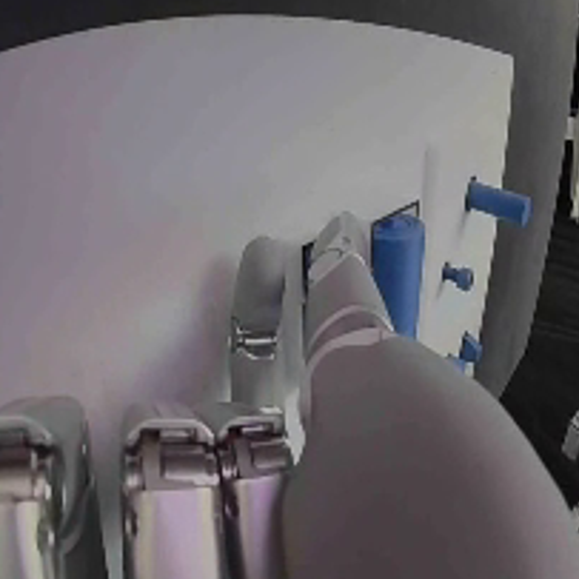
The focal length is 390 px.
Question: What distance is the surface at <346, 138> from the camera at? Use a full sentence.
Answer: Looking through the camera, the surface at <346, 138> is about 16.1 centimetres away.

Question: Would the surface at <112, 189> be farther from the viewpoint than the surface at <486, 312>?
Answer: no

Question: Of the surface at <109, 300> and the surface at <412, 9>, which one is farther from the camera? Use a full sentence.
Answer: Ranking the surface at <412, 9> and the surface at <109, 300> by depth, the farther comes out as the surface at <412, 9>.

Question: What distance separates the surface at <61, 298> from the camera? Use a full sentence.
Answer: The surface at <61, 298> has a depth from the camera of 9.5 centimetres.

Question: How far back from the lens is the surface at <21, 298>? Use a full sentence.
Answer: Measured from the camera, the surface at <21, 298> is 8.7 centimetres away.

